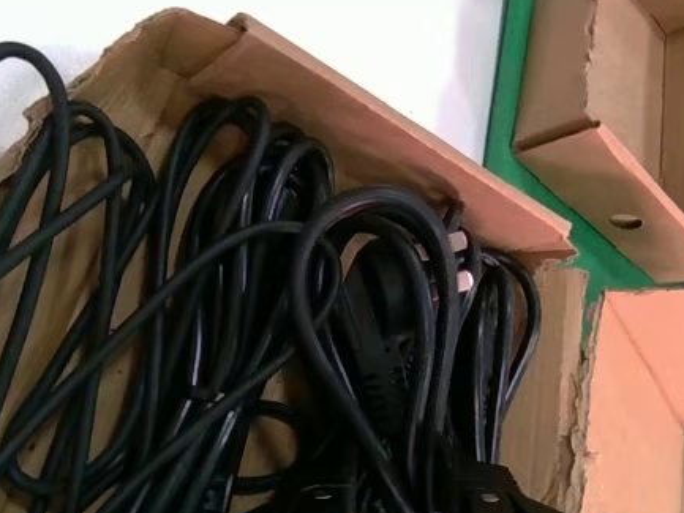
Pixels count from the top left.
the spot at pixel (681, 51) or the spot at pixel (138, 112) farther away ... spot at pixel (681, 51)
the spot at pixel (547, 425) compared to the spot at pixel (460, 60), nearer ... spot at pixel (547, 425)
Distance (the spot at pixel (460, 60), the spot at pixel (29, 460)) (centimetres) ... 28.6
straight-line distance the spot at pixel (187, 84) to the spot at pixel (602, 204) (centimetres) ... 24.6
the spot at pixel (602, 204) distance from viewpoint (centimetres) ... 35.1
more distant: the spot at pixel (29, 460) or the spot at pixel (187, 84) ... spot at pixel (187, 84)
Euclidean distance the spot at pixel (681, 51) to the spot at pixel (547, 425) (centimetres) ... 39.1
